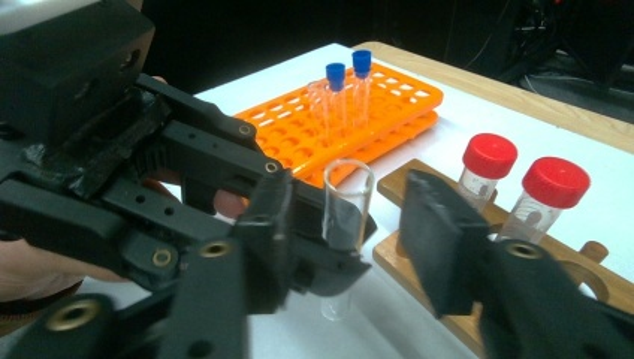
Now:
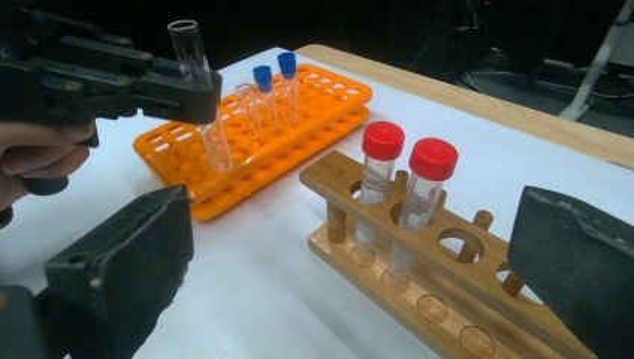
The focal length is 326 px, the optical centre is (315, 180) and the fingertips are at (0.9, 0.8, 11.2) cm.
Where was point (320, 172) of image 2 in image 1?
[400, 182]
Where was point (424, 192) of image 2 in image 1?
[524, 215]
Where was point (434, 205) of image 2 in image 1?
[541, 233]
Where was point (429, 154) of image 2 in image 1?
[554, 177]
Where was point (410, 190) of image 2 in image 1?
[513, 213]
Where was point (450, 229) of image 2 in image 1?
[560, 262]
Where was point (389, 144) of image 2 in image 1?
[499, 160]
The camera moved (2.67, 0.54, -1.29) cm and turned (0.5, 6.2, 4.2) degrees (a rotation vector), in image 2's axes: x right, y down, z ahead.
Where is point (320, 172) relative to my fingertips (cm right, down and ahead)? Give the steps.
Match in image 1: (400, 182)
Lens distortion: small
With the camera's turn undone = (400, 182) rotated by (-0.5, -6.2, -4.2) degrees = (363, 180)
Disparity in x = 363 - 320 = 43 px
Pixels from centre = 363 - 315 = 48 px
Depth = (focal length × move right - pixels from centre × move ahead) / disparity = (326 × 2.67 - 48 × (-1.29)) / 43 = (870.42 - (-61.92)) / 43 = 932.34 / 43 = 21.7 cm
Right of the camera = (x - centre x) × depth / focal length = (320 - 315) × 21.7 / 326 = 0.3 cm
Down from the camera = (y - centre y) × depth / focal length = (172 - 180) × 21.7 / 326 = -0.5 cm
Offset = (right, down, depth) - fingertips = (0.3, -0.5, 21.7) - (0.9, 0.8, 11.2) = (-0.6, -1.3, 10.5) cm
Between the fingers? no
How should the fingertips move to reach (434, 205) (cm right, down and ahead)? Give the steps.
Match in image 1: (541, 233)
Lens distortion: small
With the camera's turn undone = (541, 233) rotated by (-0.5, -6.2, -4.2) degrees = (496, 218)
Disparity in x = 496 - 434 = 62 px
Pixels from centre = 496 - 315 = 181 px
Depth = (focal length × move right - pixels from centre × move ahead) / disparity = (326 × 2.67 - 181 × (-1.29)) / 62 = (870.42 - (-233.49)) / 62 = 1103.91 / 62 = 17.8 cm
Right of the camera = (x - centre x) × depth / focal length = (434 - 315) × 17.8 / 326 = 6.5 cm
Down from the camera = (y - centre y) × depth / focal length = (205 - 180) × 17.8 / 326 = 1.4 cm
Offset = (right, down, depth) - fingertips = (6.5, 1.4, 17.8) - (0.9, 0.8, 11.2) = (5.6, 0.6, 6.6) cm
Between the fingers? no
